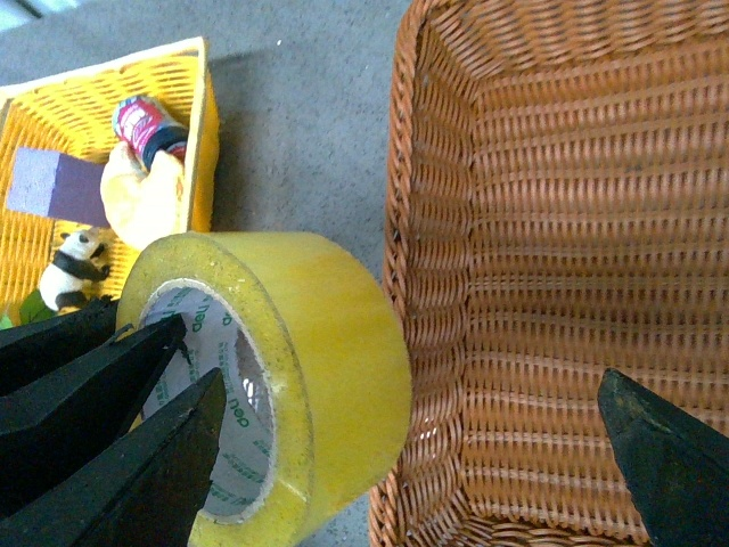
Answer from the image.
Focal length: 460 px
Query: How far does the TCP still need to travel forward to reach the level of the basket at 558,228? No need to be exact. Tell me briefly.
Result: 168 mm.
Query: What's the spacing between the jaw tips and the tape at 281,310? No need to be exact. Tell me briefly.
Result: Something like 43 mm.
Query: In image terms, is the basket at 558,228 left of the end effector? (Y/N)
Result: N
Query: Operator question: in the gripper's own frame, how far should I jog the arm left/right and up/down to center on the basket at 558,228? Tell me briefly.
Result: It's 104 mm right and 37 mm down.
